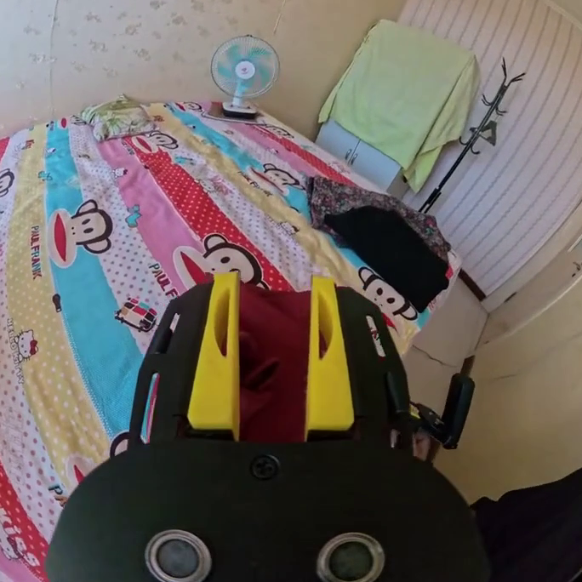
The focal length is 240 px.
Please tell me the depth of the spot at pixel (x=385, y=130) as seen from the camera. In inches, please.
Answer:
Around 61.2 in
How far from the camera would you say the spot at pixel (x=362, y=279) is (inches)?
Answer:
Around 24.4 in
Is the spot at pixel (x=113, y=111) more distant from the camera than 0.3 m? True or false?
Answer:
True
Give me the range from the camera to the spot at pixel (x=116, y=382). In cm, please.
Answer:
Around 29.0 cm
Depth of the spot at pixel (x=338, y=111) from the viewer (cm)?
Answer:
Around 170.5 cm
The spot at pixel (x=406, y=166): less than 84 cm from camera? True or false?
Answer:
False
